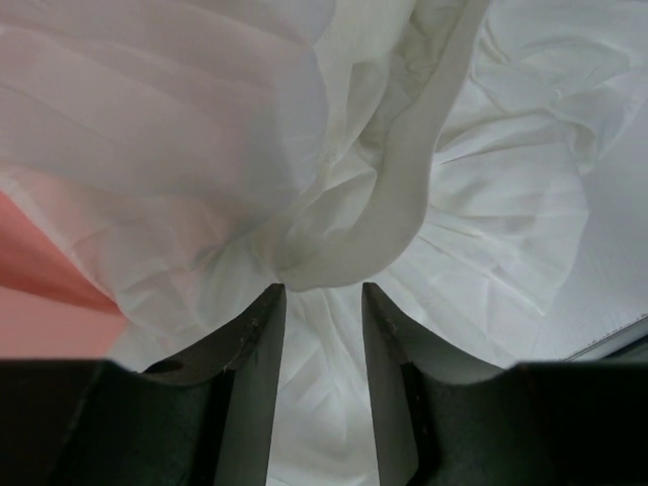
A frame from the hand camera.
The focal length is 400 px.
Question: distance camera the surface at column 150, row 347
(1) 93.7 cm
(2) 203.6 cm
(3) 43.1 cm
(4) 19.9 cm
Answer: 4

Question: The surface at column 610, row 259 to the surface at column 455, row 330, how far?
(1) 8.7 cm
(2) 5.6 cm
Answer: 1

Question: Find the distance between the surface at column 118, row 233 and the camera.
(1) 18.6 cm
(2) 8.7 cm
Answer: 1

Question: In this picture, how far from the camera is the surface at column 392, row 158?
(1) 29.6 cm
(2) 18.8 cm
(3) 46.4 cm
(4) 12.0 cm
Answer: 2

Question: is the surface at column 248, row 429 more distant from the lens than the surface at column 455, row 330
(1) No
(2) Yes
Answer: 1

